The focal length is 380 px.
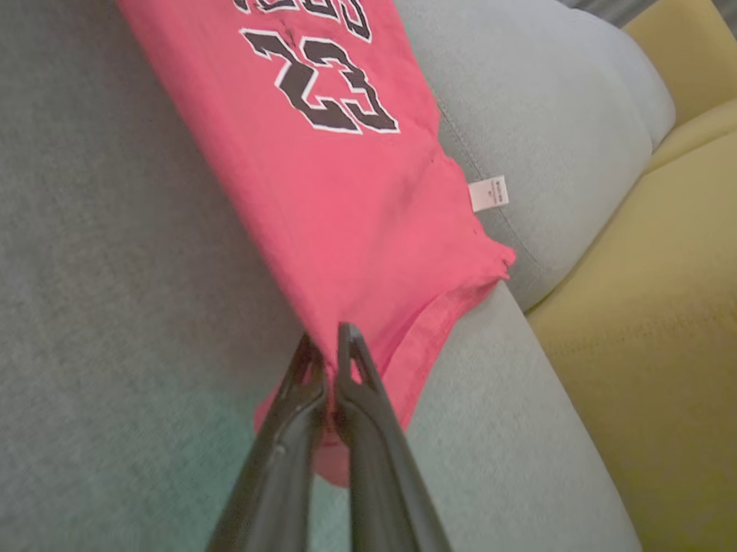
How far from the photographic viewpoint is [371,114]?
0.769 feet

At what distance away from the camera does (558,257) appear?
505 mm

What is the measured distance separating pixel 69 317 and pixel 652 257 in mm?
580

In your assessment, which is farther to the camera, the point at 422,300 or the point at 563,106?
the point at 563,106

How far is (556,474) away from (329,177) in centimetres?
25.3

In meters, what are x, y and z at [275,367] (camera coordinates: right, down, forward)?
(-0.039, 0.039, 0.154)

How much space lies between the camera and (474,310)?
0.889 feet

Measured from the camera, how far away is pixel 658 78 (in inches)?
75.49

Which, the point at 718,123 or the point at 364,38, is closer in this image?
the point at 364,38

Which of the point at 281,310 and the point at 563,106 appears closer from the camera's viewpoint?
the point at 281,310

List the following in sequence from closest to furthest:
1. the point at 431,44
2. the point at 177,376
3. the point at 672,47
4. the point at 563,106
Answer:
the point at 177,376, the point at 431,44, the point at 563,106, the point at 672,47

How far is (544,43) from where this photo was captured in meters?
0.73

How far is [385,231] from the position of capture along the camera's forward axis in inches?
7.69

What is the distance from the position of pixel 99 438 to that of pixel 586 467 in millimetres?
343

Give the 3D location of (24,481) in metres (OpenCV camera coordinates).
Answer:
(-0.101, 0.060, 0.094)

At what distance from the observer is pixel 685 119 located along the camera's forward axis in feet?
6.96

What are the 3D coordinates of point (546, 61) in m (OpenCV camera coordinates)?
(0.294, -0.355, 0.681)

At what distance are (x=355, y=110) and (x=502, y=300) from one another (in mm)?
185

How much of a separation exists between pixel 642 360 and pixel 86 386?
450mm

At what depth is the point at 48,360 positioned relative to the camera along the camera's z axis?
0.354ft

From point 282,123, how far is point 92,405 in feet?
0.46

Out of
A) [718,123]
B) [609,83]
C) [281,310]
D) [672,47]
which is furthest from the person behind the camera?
[672,47]

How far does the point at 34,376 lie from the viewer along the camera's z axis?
4.10 inches
